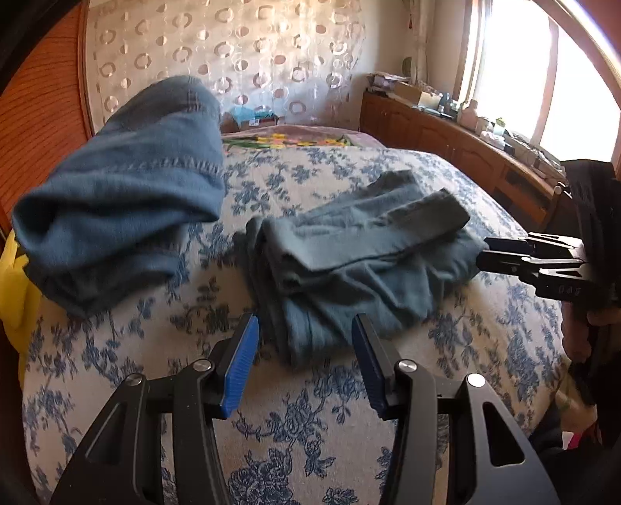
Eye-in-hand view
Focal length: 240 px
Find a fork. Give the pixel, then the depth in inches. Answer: not found
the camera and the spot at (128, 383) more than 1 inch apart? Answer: yes
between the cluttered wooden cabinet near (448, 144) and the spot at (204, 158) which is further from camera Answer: cluttered wooden cabinet near (448, 144)
